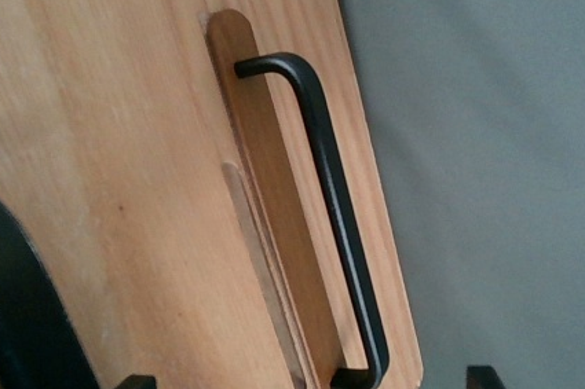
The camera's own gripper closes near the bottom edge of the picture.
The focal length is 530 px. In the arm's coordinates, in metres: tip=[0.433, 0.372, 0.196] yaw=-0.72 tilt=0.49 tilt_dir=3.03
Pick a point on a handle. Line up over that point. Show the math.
Handle: pixel (351, 380)
Where the gripper would land: (459, 154)
Gap right in the image ≈ -0.021 m
Gap up in the image ≈ -0.081 m
Image right, in the arm's axes = (cos(yaw), sin(yaw)) = (cos(-0.72), sin(-0.72)) = (0.752, -0.659)
Image up, in the arm's axes = (-sin(yaw), cos(yaw)) = (0.659, 0.752)
Move = gap right × image right + gap up × image up = -0.021 × (0.752, -0.659) + (-0.081) × (0.659, 0.752) = (-0.069, -0.047) m
New position = tip + move = (0.433, 0.372) + (-0.069, -0.047) = (0.364, 0.325) m
Distance to move = √((-0.069)² + (-0.047)²) = 0.083 m
Lined up before moving (within 0.02 m)? 0.083 ≥ 0.02, so no
